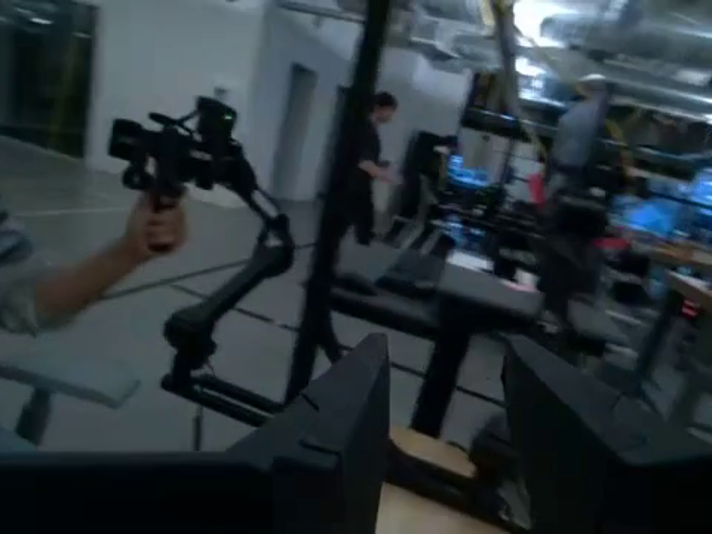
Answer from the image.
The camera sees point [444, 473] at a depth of 2.7 feet.
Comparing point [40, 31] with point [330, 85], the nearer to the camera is point [40, 31].
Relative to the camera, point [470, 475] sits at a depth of 2.8 feet.
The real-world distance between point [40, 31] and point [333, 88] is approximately 9.4 feet.
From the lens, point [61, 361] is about 3.0 feet away.
